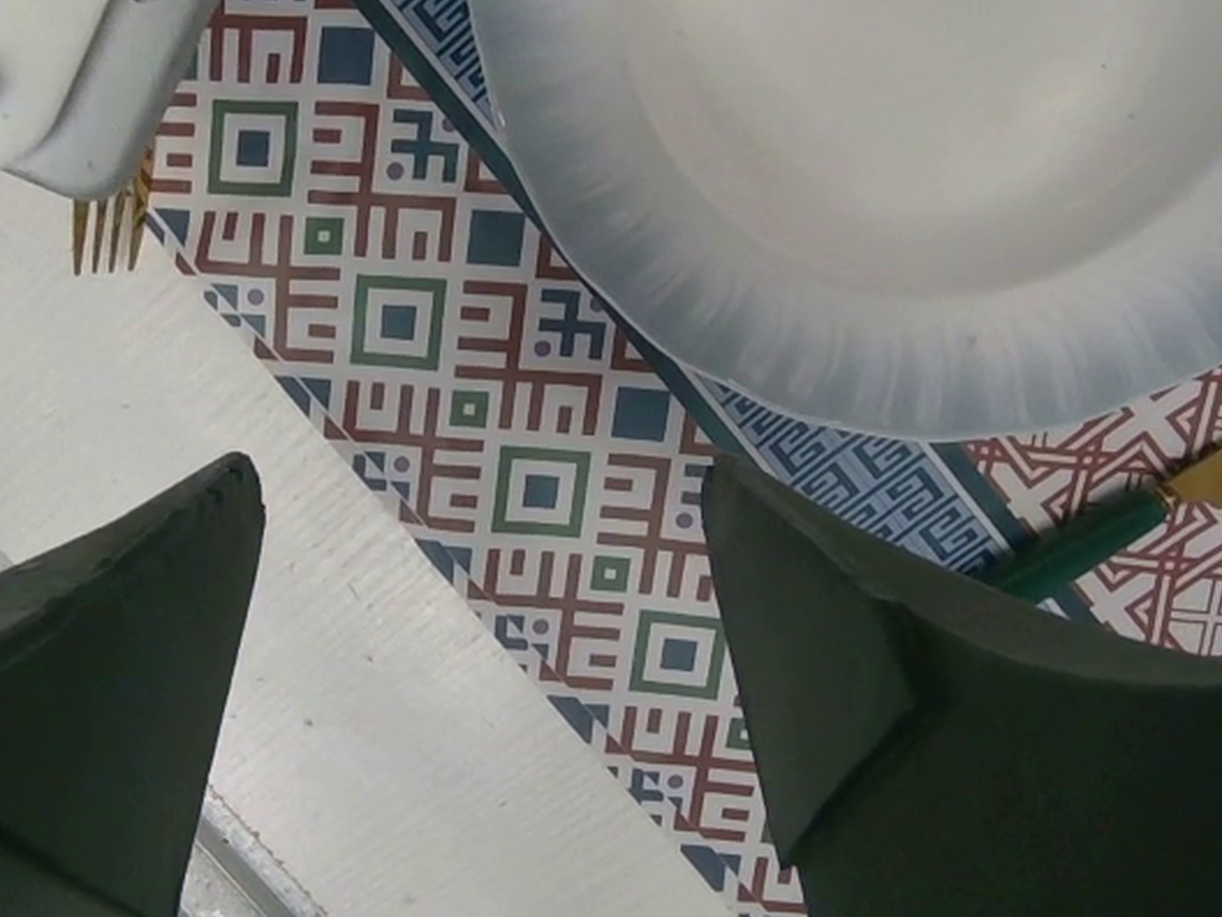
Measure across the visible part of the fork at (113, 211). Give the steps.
Real size ≈ 2.0 cm
Edges: (76, 206), (147, 217)
Size in pixels = √((147 − 76)² + (217 − 206)²) = 72 px
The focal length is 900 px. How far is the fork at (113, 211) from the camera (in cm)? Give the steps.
Depth = focal length × real size / size in pixels = 900 × 2.0 / 72 = 25.0 cm
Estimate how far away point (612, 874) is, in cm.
27.2
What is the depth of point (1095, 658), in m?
0.068
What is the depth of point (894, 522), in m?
0.246
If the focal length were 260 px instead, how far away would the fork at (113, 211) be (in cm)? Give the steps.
Depth = focal length × real size / size in pixels = 260 × 2.0 / 72 = 7.2 cm
